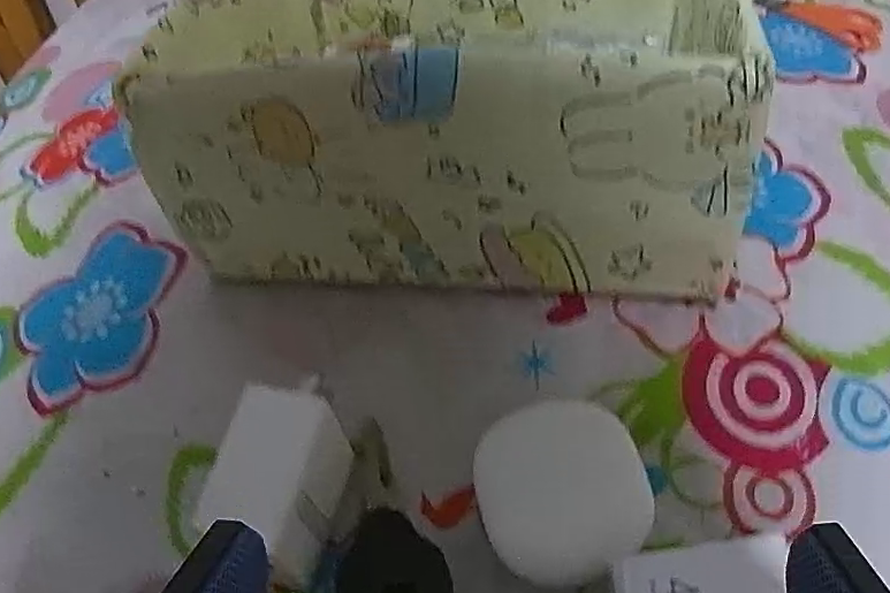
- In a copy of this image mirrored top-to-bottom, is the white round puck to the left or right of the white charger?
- right
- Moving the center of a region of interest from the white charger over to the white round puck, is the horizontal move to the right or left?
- right
